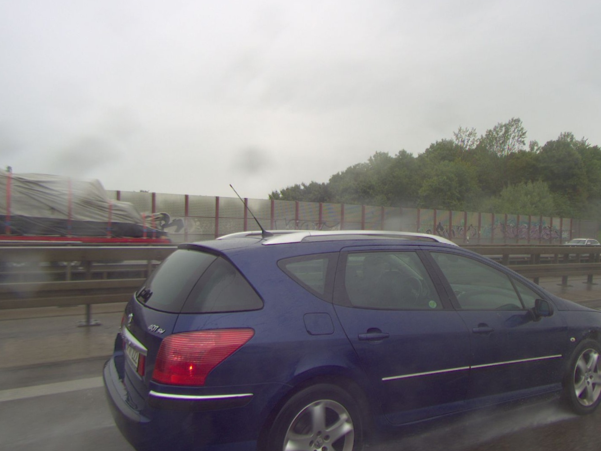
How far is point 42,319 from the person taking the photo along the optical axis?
42.9 ft

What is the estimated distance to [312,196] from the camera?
214 feet

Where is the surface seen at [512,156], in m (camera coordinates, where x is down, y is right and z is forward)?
(-11.01, 35.55, 73.68)

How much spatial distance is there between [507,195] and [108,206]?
59.2 meters

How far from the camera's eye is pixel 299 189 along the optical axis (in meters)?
68.3

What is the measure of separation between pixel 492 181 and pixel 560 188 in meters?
9.82

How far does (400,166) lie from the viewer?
6664cm

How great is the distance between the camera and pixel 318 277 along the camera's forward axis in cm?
271

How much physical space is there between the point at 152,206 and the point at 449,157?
72.4m

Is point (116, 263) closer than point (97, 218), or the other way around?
point (116, 263)

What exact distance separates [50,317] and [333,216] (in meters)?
23.3

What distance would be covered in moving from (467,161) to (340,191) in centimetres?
2274

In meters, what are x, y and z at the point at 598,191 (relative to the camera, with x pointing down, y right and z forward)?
(-5.12, 46.60, 68.54)

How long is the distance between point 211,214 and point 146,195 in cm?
1421

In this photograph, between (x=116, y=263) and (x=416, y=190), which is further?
(x=416, y=190)

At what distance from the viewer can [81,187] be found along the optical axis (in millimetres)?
13955

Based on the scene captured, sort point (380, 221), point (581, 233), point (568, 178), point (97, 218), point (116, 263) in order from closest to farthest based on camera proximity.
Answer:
point (116, 263)
point (97, 218)
point (380, 221)
point (581, 233)
point (568, 178)

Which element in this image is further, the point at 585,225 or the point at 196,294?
the point at 585,225

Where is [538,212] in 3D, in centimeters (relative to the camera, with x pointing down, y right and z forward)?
(-158, 3126, 5779)

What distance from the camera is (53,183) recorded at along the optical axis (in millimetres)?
13266

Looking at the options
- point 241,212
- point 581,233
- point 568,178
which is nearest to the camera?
point 241,212

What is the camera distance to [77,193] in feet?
45.4

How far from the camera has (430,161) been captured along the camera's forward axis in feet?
215
